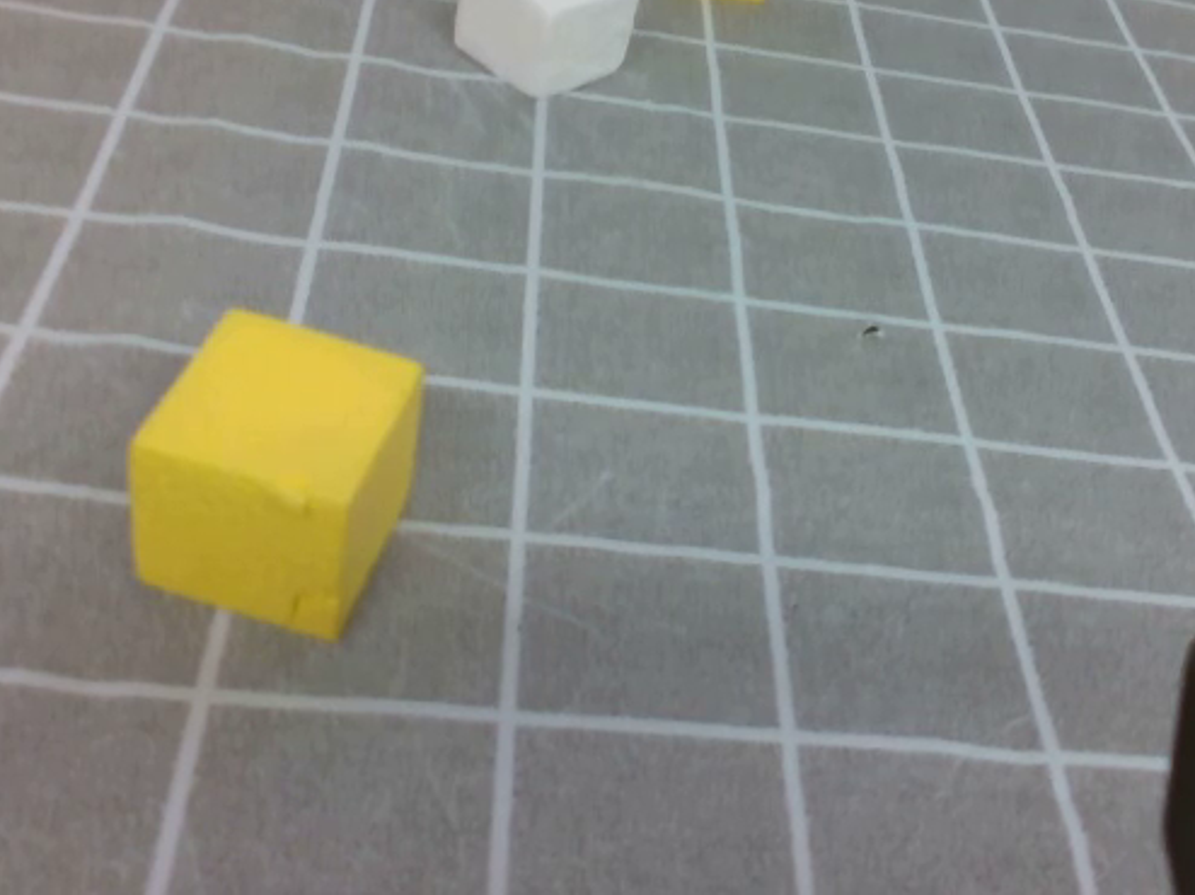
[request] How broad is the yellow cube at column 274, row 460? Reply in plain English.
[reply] Roughly 4.7 cm.
